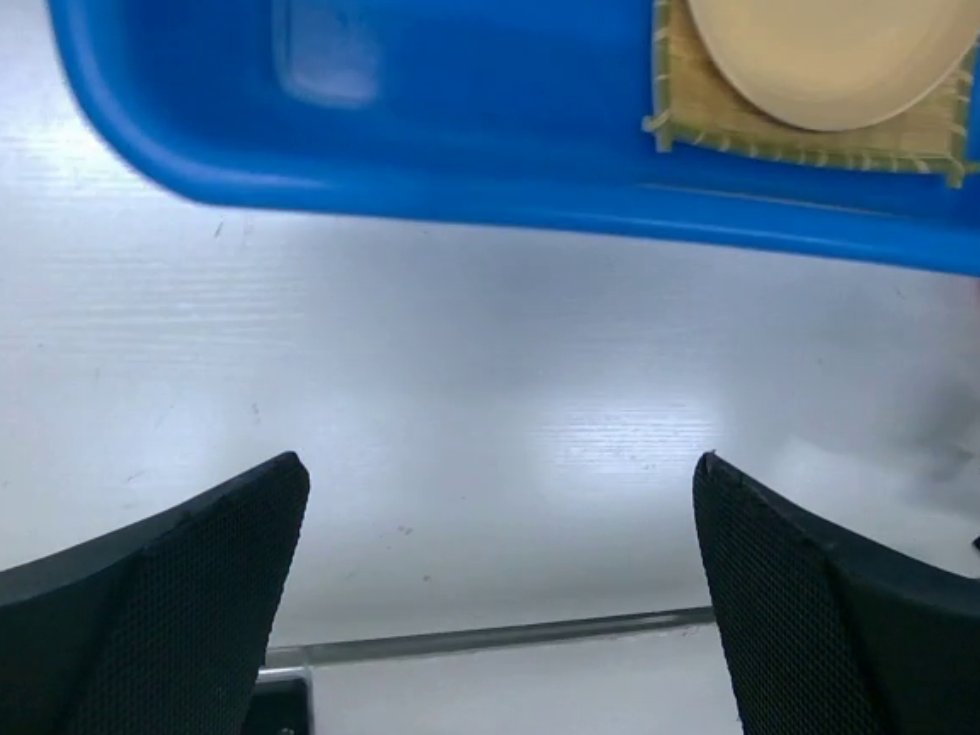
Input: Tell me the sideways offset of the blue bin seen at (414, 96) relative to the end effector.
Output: 5.4 centimetres left.
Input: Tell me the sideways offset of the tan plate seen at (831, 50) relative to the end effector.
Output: 17.9 centimetres right.
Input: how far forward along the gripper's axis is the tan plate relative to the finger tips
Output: Roughly 30.7 centimetres.
